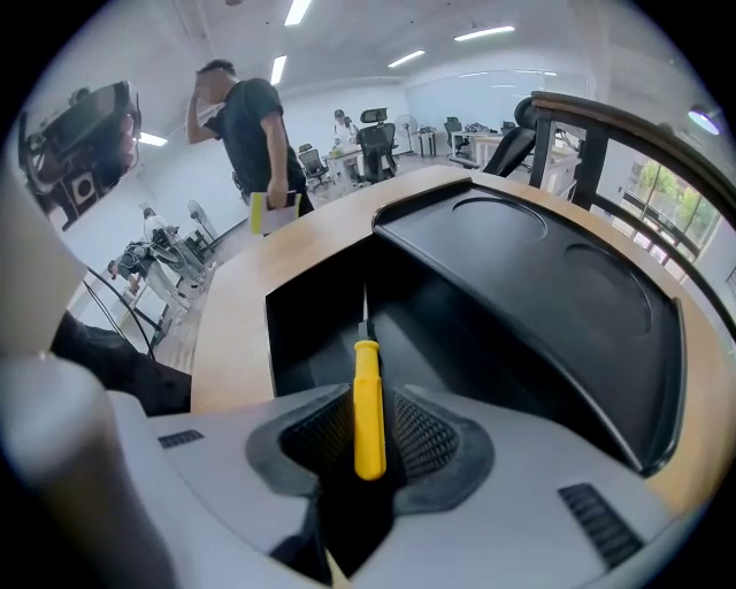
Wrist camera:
Query: How far into the scene is the screwdriver, counting from the camera (centimetres)? Roughly is fine. Just the number.
Result: 10
